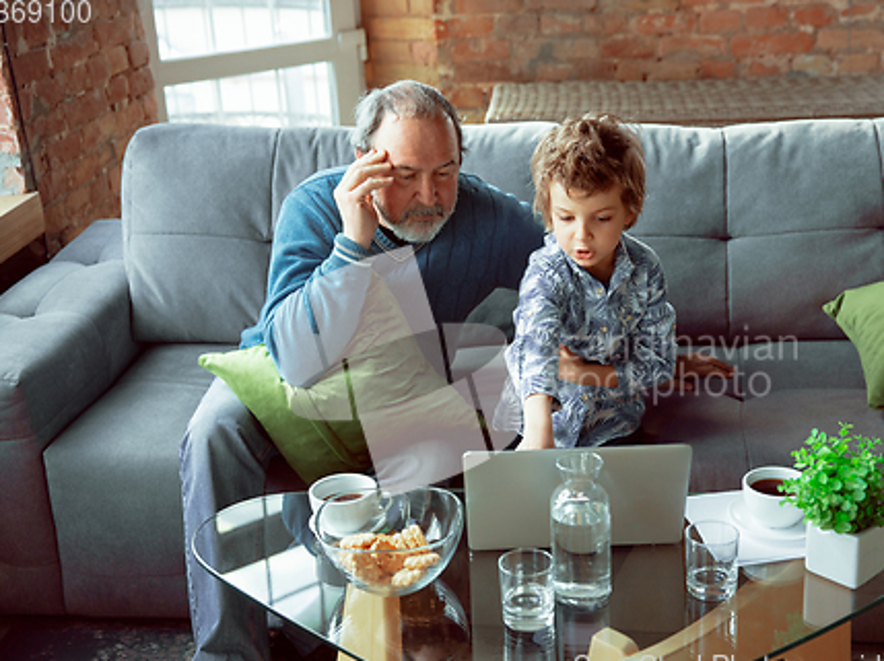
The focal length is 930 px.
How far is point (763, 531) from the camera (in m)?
1.27
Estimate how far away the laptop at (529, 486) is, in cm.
122.9
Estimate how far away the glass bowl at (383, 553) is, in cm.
121.7
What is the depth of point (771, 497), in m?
1.28
